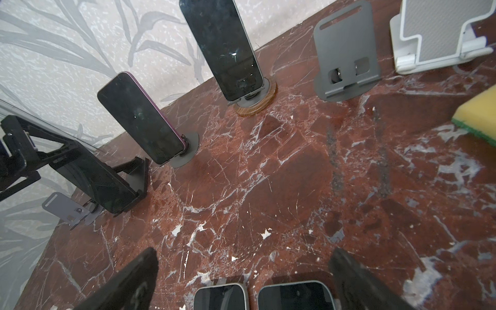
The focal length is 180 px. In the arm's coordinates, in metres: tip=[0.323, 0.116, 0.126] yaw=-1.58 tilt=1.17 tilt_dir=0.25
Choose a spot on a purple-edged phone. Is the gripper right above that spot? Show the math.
Purple-edged phone: pixel (123, 97)
Going straight down, the gripper lands at: (300, 271)
Error right in the picture ≈ -0.196 m
Error up in the picture ≈ 0.225 m
Picture right, in the arm's axes = (cos(yaw), sin(yaw)) = (cos(-1.58), sin(-1.58)) = (-0.009, -1.000)
Picture up, in the arm's axes = (-sin(yaw), cos(yaw)) = (1.000, -0.009)
Move = error right × picture right + error up × picture up = -0.196 × (-0.009, -1.000) + 0.225 × (1.000, -0.009) = (0.227, 0.194) m
Goal = tip + move = (0.323, 0.116) + (0.227, 0.194) = (0.550, 0.310) m
Distance to move = √(0.227² + 0.194²) = 0.299 m
Lined up (within 0.02 m)? 0.299 ≥ 0.02, so no
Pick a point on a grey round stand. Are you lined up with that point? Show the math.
Grey round stand: pixel (178, 162)
Going straight down, the gripper lands at: (300, 271)
Error right in the picture ≈ -0.215 m
Error up in the picture ≈ 0.196 m
Picture right, in the arm's axes = (cos(yaw), sin(yaw)) = (cos(-1.58), sin(-1.58)) = (-0.009, -1.000)
Picture up, in the arm's axes = (-sin(yaw), cos(yaw)) = (1.000, -0.009)
Move = error right × picture right + error up × picture up = -0.215 × (-0.009, -1.000) + 0.196 × (1.000, -0.009) = (0.198, 0.213) m
Goal = tip + move = (0.323, 0.116) + (0.198, 0.213) = (0.521, 0.329) m
Distance to move = √(0.198² + 0.213²) = 0.291 m
Lined up (within 0.02 m)? 0.291 ≥ 0.02, so no
